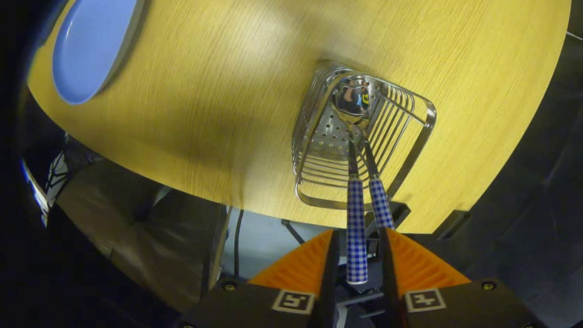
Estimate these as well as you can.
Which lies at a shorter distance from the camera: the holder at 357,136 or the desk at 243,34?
The desk is the nearer one.

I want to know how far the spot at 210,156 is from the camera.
Depth: 262 mm.

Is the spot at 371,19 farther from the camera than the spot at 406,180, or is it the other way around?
My answer is the spot at 406,180.

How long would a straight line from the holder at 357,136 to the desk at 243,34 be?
Around 171 mm.

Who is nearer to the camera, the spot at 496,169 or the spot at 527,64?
The spot at 527,64.

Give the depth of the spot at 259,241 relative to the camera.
That's 1487 mm.

